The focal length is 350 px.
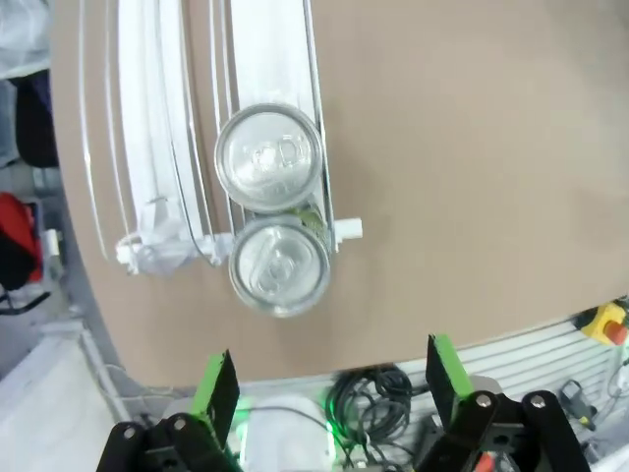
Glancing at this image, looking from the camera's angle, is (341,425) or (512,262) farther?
(341,425)

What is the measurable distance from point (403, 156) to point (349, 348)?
20.9 cm

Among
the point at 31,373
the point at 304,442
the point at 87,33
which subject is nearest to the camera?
the point at 87,33

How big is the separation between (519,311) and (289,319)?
271 mm

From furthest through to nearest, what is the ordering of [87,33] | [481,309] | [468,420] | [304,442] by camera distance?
1. [304,442]
2. [481,309]
3. [87,33]
4. [468,420]

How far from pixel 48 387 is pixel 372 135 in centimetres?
156.7

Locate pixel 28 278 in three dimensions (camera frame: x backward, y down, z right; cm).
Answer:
(-105.9, 9.7, -114.9)

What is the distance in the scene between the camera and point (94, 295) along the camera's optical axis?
0.35m

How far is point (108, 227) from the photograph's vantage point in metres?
0.32

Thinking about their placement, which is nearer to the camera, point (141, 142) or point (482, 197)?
point (141, 142)

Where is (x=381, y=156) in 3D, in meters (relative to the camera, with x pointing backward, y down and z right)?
(-0.318, -0.090, 0.056)

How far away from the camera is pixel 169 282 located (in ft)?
1.13

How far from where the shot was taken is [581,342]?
0.57 m

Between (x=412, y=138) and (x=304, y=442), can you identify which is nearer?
(x=412, y=138)

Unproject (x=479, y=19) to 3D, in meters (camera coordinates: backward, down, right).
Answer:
(-0.278, -0.235, 0.158)

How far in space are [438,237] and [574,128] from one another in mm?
212

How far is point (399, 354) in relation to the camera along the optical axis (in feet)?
1.26

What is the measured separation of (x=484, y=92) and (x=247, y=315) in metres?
0.33

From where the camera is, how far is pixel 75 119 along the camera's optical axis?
0.29m

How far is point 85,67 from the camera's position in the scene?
0.27 m

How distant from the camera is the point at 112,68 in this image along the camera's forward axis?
274mm

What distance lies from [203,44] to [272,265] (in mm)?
231

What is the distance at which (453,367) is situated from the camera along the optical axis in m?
0.12
